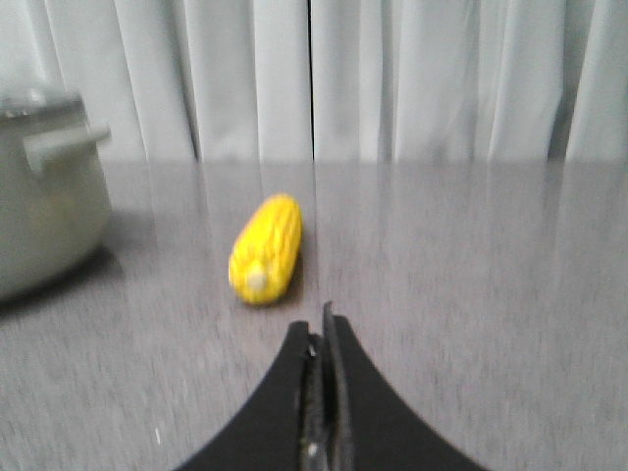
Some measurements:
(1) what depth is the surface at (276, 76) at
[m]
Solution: ~0.735 m
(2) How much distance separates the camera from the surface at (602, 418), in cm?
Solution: ~25.3 cm
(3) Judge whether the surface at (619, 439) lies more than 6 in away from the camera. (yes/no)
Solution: yes
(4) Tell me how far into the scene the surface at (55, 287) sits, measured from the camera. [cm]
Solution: ~41.1 cm
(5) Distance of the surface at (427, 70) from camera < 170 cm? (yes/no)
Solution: yes
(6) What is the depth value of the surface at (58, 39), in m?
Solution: ~0.747 m
